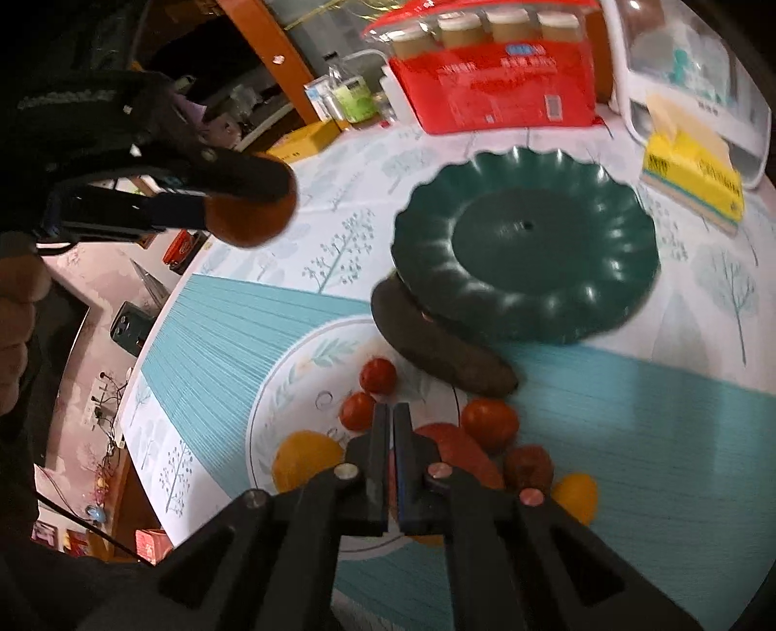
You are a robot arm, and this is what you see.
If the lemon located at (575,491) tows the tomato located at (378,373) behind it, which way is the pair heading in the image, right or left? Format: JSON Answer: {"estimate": "right"}
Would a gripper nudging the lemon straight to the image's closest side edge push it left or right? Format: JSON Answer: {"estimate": "right"}
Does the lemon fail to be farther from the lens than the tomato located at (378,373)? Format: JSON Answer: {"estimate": "yes"}
